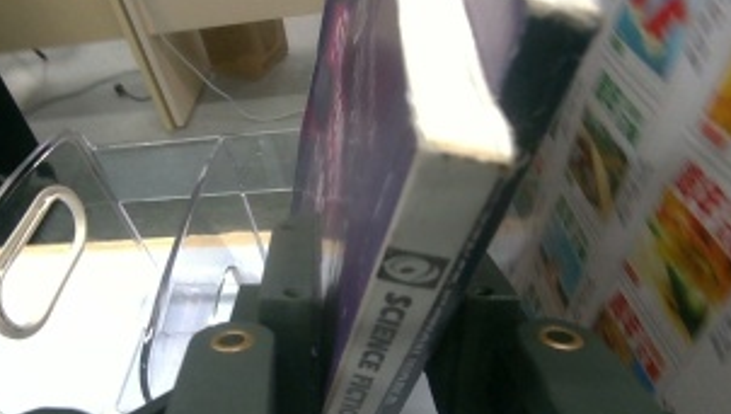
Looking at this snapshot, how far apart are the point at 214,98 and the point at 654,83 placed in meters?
1.860

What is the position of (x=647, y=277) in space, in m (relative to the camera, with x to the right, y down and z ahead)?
(0.057, 0.014, 0.113)

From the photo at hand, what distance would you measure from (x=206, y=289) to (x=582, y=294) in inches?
10.82

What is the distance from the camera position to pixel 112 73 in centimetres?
206.0

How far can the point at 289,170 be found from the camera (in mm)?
285

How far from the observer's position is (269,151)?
27.5 centimetres

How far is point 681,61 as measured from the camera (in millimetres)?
95

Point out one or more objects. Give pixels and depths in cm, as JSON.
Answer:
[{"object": "rack", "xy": [25, 279], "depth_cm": 38.5}, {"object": "bright printed cover", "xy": [715, 110], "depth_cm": 9.1}]

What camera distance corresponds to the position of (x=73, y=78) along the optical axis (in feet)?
6.776

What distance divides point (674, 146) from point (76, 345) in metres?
0.360

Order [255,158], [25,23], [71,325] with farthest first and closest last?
[25,23]
[71,325]
[255,158]

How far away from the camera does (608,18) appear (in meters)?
0.111

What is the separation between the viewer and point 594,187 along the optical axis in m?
0.127

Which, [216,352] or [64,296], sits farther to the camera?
[64,296]

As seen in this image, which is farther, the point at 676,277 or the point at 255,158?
the point at 255,158

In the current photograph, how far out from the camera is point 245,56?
6.118 feet

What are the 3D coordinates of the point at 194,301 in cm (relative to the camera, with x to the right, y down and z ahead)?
(-11.7, 6.5, 35.0)

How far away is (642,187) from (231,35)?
1.882m
